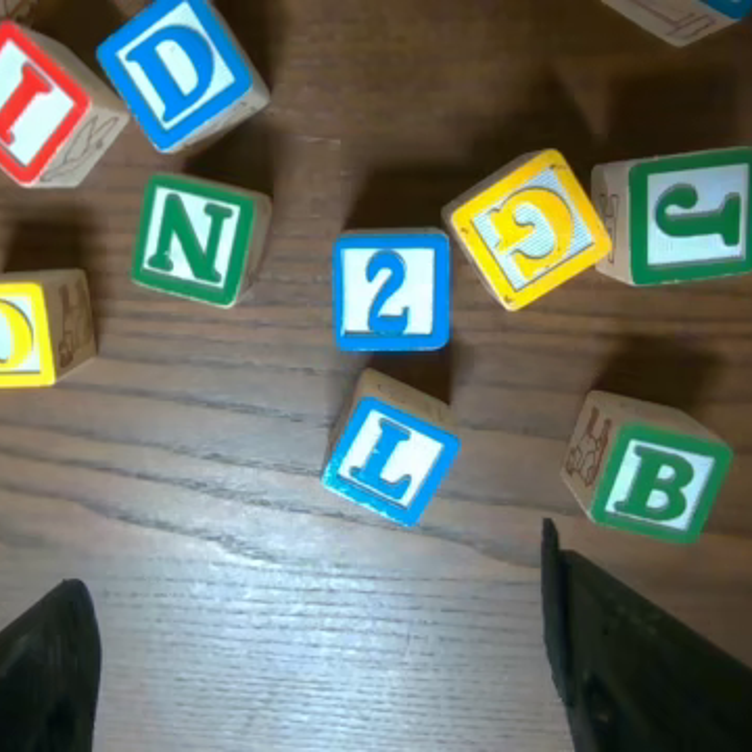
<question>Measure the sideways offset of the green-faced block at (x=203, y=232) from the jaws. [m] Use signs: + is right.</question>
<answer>-0.026</answer>
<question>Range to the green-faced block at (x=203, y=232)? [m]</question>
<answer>0.177</answer>
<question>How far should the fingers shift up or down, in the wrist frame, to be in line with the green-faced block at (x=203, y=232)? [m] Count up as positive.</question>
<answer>0.031</answer>
